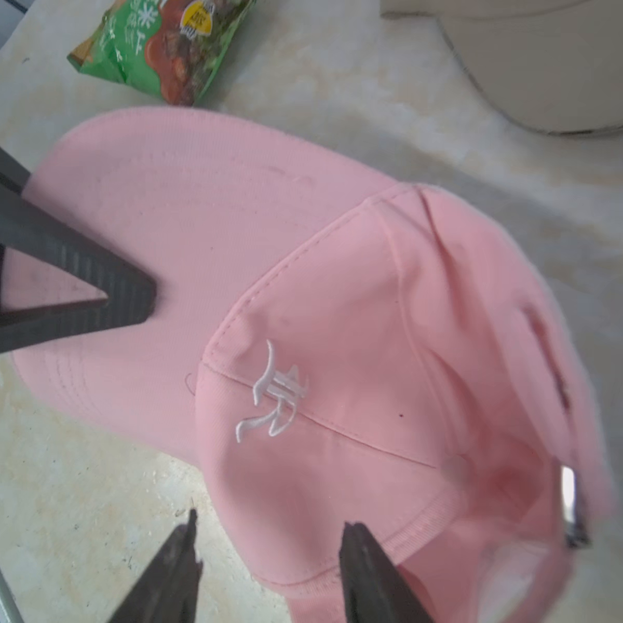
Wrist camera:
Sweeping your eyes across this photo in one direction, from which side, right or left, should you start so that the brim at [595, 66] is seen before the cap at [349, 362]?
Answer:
right
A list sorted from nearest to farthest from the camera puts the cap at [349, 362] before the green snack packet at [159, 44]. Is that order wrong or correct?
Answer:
correct
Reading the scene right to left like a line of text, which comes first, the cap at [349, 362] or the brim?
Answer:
the brim
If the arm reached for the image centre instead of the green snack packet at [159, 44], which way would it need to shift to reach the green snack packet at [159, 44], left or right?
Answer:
left
